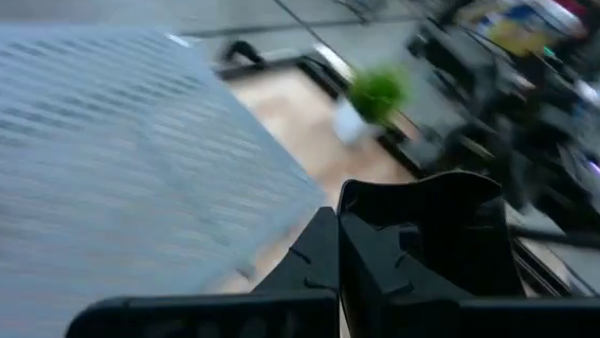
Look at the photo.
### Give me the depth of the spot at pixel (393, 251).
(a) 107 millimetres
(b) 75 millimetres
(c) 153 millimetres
b

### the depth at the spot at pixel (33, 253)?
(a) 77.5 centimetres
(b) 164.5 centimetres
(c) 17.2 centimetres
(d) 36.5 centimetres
c

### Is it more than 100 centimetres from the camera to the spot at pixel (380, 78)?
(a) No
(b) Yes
a

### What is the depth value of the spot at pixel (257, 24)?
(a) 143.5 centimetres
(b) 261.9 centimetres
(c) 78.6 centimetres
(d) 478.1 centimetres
b

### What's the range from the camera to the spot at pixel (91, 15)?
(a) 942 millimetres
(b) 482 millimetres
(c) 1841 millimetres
c

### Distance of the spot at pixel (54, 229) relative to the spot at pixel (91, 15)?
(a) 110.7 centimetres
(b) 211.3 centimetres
b

